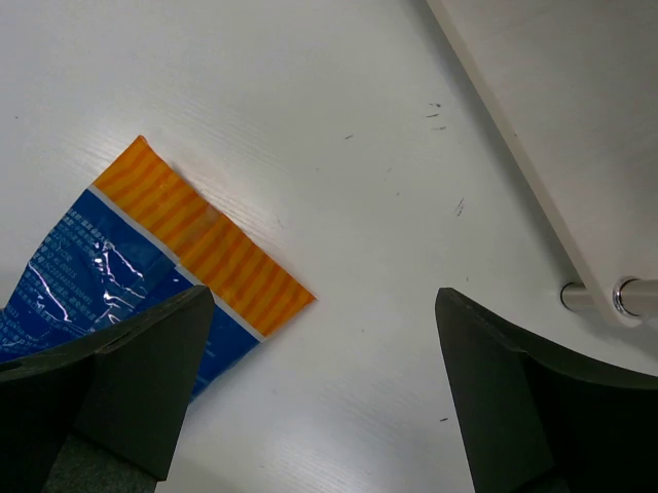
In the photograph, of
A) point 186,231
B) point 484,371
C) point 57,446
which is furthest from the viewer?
point 186,231

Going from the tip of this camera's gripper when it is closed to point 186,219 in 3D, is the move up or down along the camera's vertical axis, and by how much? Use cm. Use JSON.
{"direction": "up", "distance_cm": 3.7}

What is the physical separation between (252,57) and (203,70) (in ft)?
0.149

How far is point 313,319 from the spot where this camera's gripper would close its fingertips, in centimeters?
19.5

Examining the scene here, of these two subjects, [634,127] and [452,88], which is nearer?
[634,127]

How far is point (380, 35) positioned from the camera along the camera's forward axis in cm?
37.3

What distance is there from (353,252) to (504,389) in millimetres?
261

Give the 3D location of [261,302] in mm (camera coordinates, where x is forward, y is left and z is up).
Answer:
(309, 58, -45)

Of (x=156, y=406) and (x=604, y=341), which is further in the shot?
(x=604, y=341)

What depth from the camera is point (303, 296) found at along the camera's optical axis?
33.0cm

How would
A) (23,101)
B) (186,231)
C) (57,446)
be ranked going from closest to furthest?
(57,446) → (186,231) → (23,101)

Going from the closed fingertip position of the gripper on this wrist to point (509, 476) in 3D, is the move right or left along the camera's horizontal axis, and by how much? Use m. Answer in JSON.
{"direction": "right", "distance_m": 0.043}

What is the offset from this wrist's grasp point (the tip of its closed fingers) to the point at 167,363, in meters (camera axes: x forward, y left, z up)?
(-0.039, 0.041, -0.014)

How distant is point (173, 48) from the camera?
1.169 ft

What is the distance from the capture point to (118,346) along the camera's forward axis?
0.087 metres

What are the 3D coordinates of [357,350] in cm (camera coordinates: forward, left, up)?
(33.8, -1.6, -9.0)

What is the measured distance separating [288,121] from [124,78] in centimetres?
14.8

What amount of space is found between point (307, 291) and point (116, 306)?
0.143 metres

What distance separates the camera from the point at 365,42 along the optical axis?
1.216ft

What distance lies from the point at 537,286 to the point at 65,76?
1.484ft

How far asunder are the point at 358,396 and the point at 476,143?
24.7cm

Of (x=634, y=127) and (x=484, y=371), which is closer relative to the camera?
(x=484, y=371)

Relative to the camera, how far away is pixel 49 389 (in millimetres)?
66

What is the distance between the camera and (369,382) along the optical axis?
33.6cm

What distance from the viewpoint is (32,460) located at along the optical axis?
0.066 meters

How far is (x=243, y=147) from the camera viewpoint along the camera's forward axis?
1.152 ft

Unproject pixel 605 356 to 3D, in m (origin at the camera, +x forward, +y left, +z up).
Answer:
(0.353, -0.236, -0.100)
